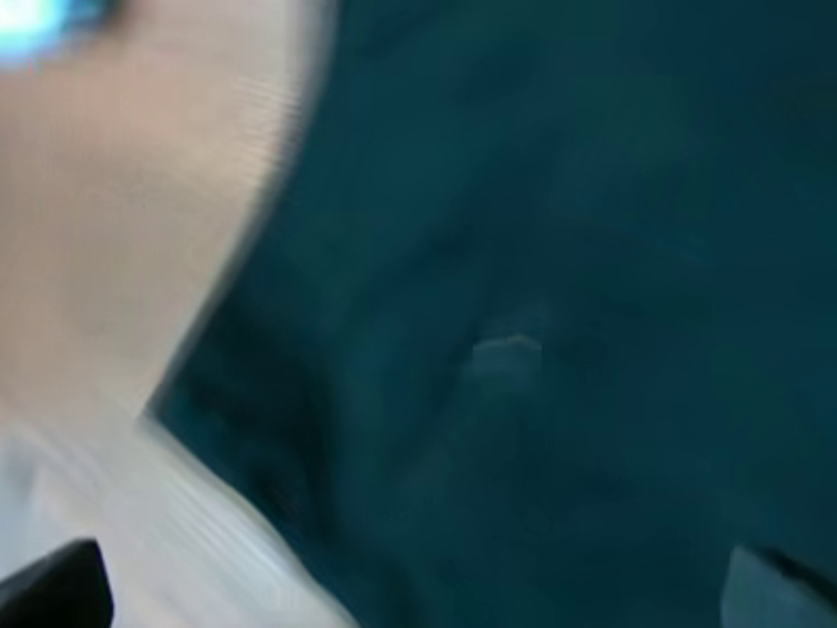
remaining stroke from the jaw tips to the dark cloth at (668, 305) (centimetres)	10
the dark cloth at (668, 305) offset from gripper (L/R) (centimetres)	6 to the right
